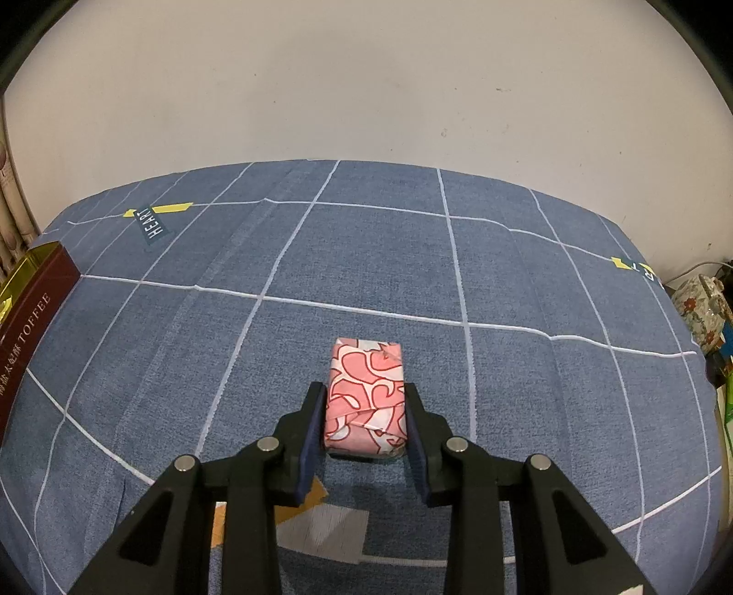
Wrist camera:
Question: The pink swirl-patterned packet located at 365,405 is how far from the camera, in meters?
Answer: Close to 0.102 meters.

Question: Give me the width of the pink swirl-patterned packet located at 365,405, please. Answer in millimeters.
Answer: The pink swirl-patterned packet located at 365,405: about 29 millimeters.

